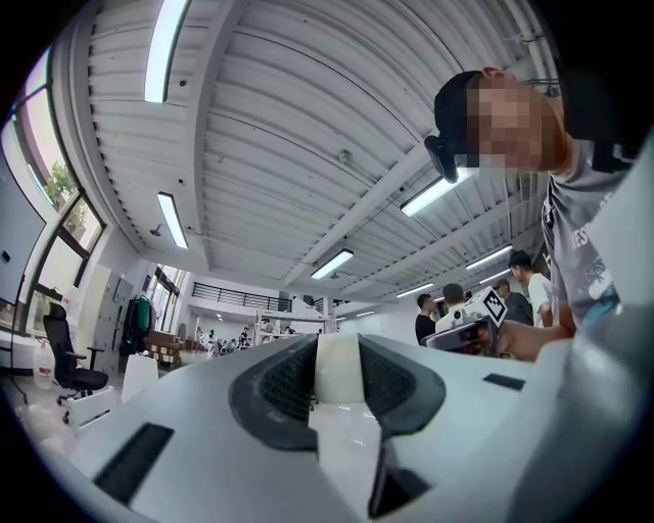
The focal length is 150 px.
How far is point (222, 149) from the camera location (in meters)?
1.18

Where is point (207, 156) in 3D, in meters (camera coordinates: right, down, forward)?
(-1.290, -1.105, 1.200)

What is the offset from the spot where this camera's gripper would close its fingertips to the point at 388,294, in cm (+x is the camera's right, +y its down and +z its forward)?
(205.7, 114.1, 501.3)

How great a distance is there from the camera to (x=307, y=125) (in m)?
1.11

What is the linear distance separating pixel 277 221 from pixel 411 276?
3.96 m

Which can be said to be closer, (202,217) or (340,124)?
(340,124)

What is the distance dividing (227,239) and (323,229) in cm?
174.6

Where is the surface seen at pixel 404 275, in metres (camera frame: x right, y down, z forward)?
(2.133, 0.423, 4.158)

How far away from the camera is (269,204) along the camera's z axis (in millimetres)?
1902

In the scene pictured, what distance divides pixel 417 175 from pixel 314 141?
1227 mm

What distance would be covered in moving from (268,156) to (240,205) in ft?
2.78

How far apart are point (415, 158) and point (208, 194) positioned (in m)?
2.46

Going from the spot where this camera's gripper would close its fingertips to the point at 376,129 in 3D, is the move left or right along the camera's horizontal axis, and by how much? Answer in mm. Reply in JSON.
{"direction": "right", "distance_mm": 426}

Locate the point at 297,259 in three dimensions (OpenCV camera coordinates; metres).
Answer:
(-0.637, -0.012, 3.067)

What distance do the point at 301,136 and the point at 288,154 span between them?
0.23 metres

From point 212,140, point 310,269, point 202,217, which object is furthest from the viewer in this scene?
point 310,269

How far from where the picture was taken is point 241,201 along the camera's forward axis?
5.917 ft

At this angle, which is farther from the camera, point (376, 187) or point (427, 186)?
point (376, 187)

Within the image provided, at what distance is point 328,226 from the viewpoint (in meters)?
2.34

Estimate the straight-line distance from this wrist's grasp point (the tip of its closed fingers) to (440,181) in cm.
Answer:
170.6

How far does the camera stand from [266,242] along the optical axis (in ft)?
8.68

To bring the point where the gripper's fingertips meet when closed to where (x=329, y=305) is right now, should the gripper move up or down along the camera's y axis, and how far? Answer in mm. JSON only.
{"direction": "down", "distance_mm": 1323}

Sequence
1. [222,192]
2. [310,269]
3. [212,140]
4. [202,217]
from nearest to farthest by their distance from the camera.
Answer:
[212,140] < [222,192] < [202,217] < [310,269]

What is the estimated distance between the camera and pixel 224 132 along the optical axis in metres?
1.03

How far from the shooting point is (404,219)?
2217 mm

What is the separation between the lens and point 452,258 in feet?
11.27

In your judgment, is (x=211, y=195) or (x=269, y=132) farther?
(x=211, y=195)
